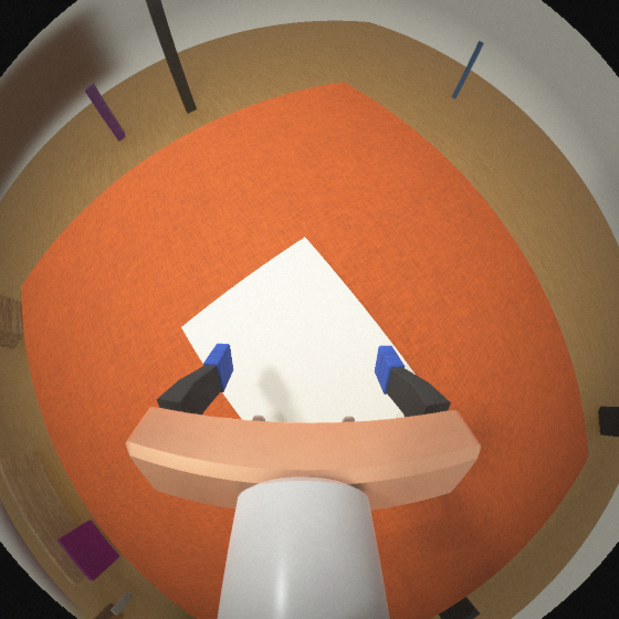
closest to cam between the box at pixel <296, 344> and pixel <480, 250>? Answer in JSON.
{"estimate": "box at pixel <296, 344>"}
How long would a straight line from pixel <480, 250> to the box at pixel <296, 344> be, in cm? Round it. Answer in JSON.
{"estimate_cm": 26}
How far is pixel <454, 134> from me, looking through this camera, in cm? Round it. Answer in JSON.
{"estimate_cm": 122}
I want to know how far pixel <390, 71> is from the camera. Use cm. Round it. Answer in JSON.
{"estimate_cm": 144}
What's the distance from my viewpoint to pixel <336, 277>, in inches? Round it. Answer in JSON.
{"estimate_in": 8}
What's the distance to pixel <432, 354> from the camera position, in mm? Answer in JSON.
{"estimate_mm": 224}
